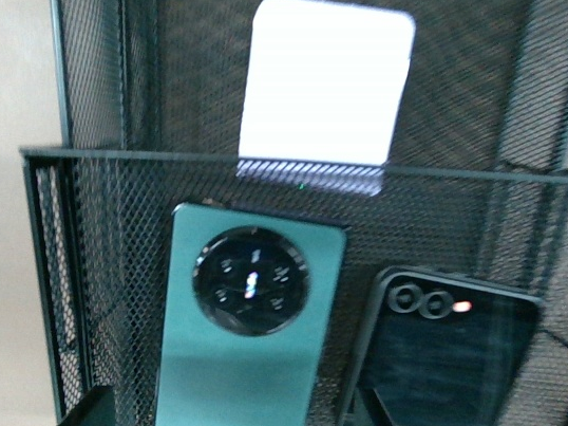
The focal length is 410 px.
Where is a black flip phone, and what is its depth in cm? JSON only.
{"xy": [448, 358], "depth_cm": 17.4}
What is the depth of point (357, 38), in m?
0.19
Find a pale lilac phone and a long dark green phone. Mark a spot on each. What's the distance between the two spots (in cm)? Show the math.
Pale lilac phone: at (326, 82), depth ~ 19.6 cm
Long dark green phone: at (247, 354), depth ~ 17.6 cm
Gap across the image ~ 13.1 cm
Depth gap = 19.6 - 17.6 = 2.0 cm
Straight-line distance = sqrt(gap across the image**2 + depth gap**2) = sqrt(13.1**2 + 2.0**2) = 13.3 cm
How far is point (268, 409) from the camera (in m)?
0.18
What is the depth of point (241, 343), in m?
0.17
